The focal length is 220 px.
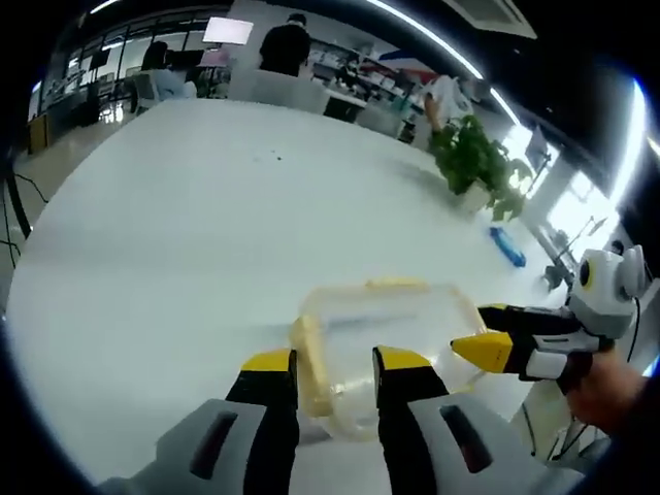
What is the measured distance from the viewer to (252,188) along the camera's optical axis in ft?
1.056

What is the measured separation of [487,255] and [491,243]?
0.356 feet

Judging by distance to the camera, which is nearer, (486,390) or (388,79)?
(486,390)

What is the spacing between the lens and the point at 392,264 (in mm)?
315

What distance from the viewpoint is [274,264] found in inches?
9.45

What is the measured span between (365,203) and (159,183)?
0.374m

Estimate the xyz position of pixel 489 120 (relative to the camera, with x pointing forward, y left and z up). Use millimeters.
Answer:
(3833, -3885, 3239)

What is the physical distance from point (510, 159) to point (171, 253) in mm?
846

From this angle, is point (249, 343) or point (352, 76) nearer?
point (249, 343)

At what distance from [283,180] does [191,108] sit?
592 mm

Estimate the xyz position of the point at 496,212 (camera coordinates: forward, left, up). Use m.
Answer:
(0.601, -0.552, 0.119)

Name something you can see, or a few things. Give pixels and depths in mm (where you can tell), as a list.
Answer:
- potted plant (476,160): 496 mm
- white table (207,227): 237 mm
- clear plastic container (388,334)
- pale yellow latch (307,361): 115 mm

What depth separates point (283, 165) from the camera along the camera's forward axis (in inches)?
16.13

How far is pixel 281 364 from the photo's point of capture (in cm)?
8.7

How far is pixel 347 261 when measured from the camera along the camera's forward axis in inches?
11.25

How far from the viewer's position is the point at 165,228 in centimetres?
20.9

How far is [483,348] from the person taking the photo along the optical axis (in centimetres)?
12.3

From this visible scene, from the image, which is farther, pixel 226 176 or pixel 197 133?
pixel 197 133
